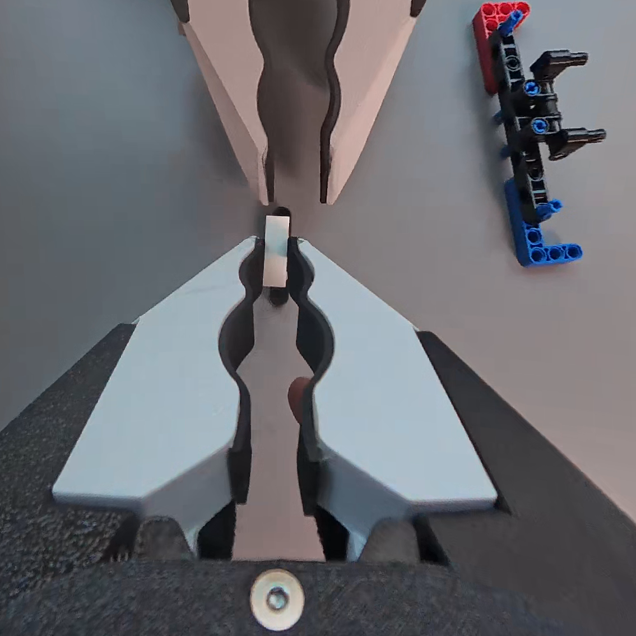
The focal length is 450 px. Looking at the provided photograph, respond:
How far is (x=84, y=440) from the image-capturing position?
0.070 metres

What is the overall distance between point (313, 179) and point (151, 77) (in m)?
0.082

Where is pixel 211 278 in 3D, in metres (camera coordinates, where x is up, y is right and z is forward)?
(0.010, -0.027, 0.108)

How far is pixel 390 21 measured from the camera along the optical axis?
12.9 centimetres

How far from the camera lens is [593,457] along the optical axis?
0.196m

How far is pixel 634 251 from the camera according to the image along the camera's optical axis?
8.19 inches

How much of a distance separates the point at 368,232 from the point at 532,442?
0.126 m

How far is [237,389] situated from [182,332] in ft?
0.067

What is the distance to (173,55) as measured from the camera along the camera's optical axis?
181 mm

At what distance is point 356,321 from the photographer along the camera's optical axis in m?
0.099

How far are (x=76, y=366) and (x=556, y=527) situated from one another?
81 millimetres

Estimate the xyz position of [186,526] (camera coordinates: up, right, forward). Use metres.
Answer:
(-0.032, -0.021, 0.072)

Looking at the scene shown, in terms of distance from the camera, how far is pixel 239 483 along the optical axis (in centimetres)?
7.8

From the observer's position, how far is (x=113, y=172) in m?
0.173

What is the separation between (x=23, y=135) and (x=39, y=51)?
3.8 centimetres

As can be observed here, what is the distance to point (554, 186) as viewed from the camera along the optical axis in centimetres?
20.5

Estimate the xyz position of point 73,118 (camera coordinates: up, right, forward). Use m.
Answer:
(0.083, -0.102, 0.172)
